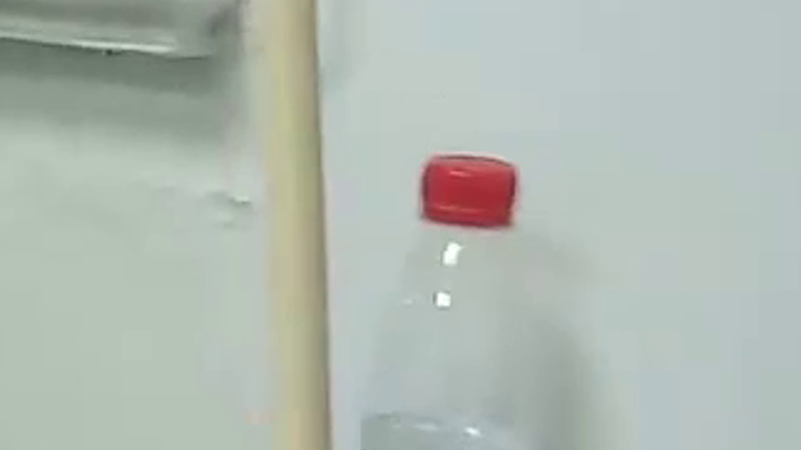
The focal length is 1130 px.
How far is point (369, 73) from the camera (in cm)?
42.7
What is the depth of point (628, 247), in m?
0.40
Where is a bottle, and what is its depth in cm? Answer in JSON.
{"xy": [446, 448], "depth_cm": 37.2}
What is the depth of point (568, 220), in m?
0.41
